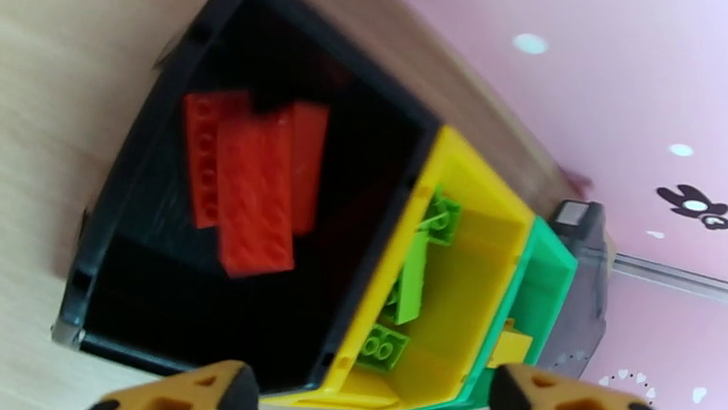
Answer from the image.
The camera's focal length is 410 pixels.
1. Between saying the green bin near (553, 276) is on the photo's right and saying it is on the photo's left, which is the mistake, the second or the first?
the second
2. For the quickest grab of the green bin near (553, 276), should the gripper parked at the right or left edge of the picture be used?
right
